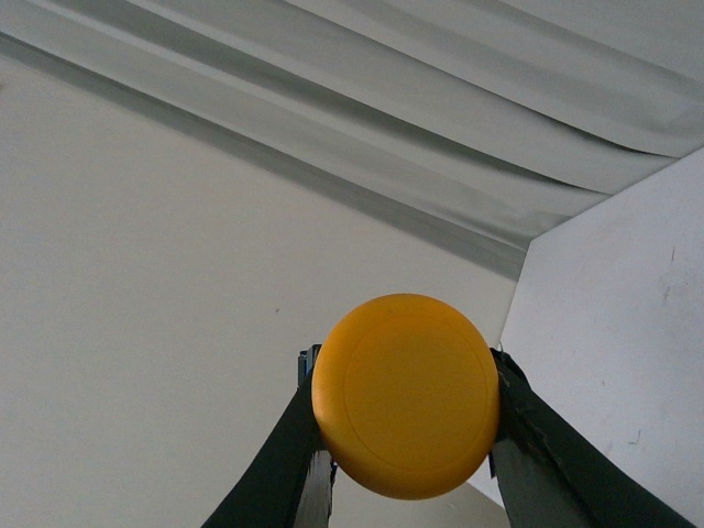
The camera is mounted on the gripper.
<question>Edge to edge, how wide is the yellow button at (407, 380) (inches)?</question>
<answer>~1.4 inches.</answer>
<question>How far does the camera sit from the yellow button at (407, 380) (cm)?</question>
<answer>~8.2 centimeters.</answer>
